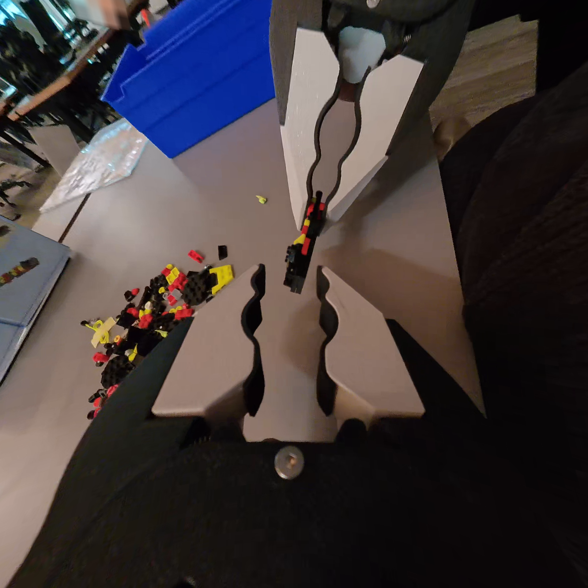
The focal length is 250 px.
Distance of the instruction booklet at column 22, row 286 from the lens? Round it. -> 35 cm
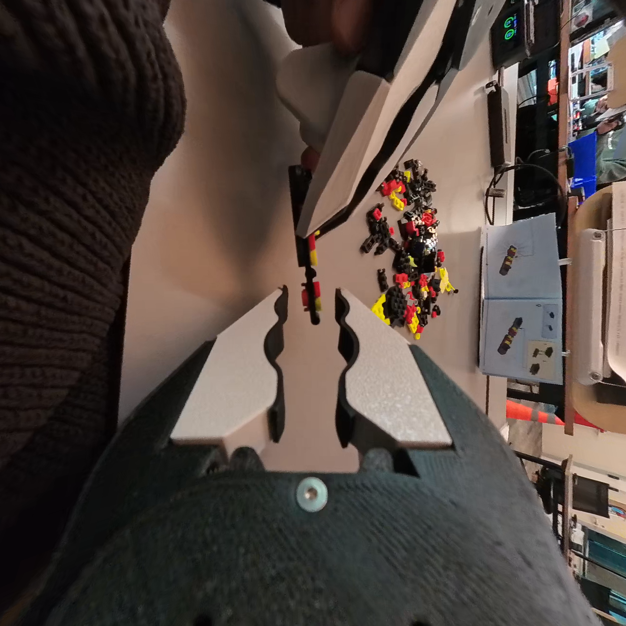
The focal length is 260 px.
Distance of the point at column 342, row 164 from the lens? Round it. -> 11 cm
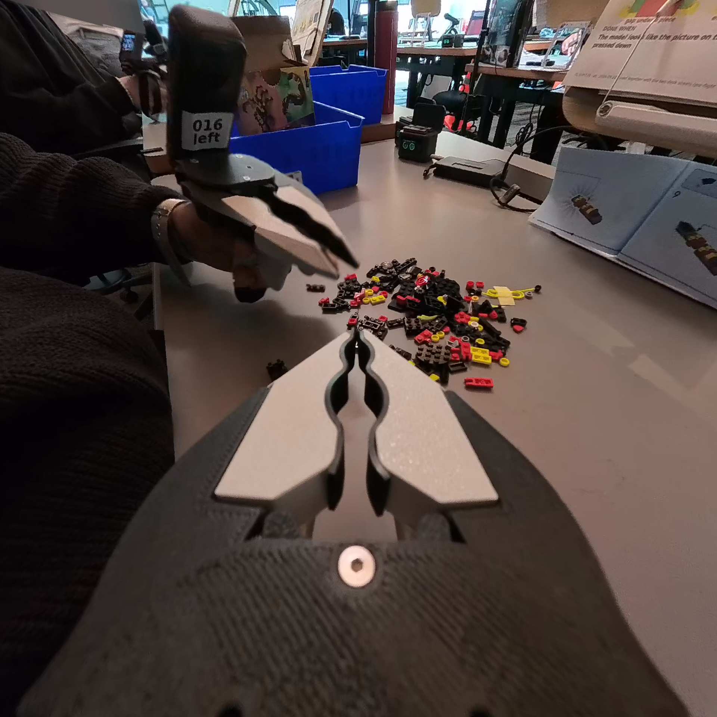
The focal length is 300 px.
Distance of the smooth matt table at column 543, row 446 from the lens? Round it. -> 22 cm
